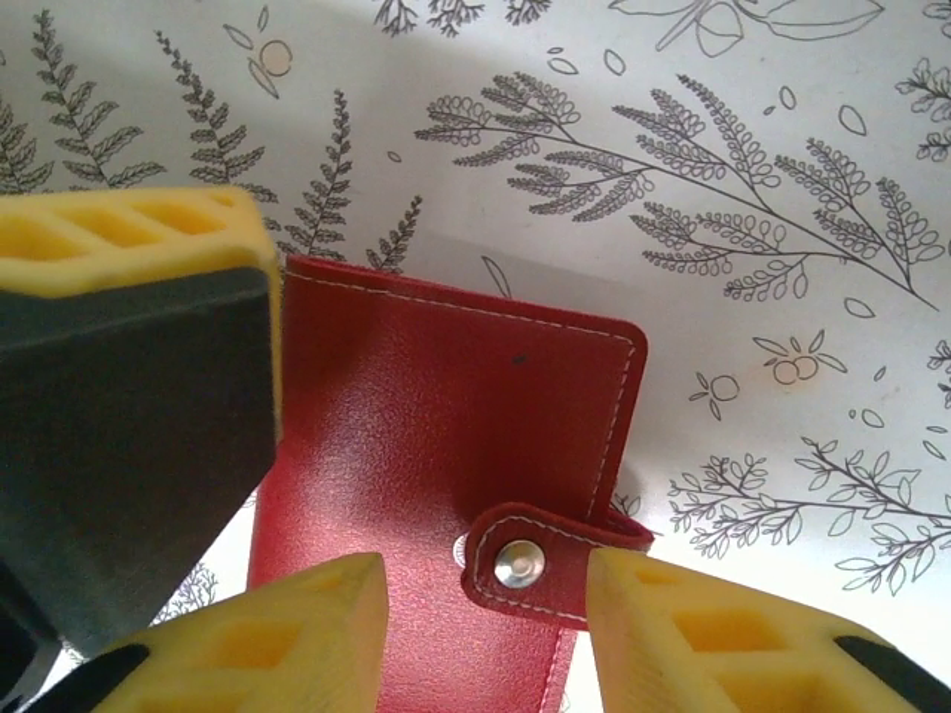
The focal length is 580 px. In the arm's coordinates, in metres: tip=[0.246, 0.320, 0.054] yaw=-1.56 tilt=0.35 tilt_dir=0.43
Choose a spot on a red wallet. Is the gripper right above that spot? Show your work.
Red wallet: pixel (456, 422)
Going straight down, the gripper lands at: (498, 535)
Gap right in the picture ≈ -0.009 m
Gap up in the picture ≈ 0.020 m
Picture right, in the arm's axes = (cos(yaw), sin(yaw)) = (cos(-1.56), sin(-1.56)) = (0.011, -1.000)
Picture up, in the arm's axes = (-sin(yaw), cos(yaw)) = (1.000, 0.011)
Move = gap right × picture right + gap up × picture up = -0.009 × (0.011, -1.000) + 0.020 × (1.000, 0.011) = (0.020, 0.009) m
Goal = tip + move = (0.246, 0.320) + (0.020, 0.009) = (0.266, 0.329) m
Length of the move = √(0.020² + 0.009²) = 0.022 m
Lined up (within 0.02 m)? 0.022 ≥ 0.02, so no
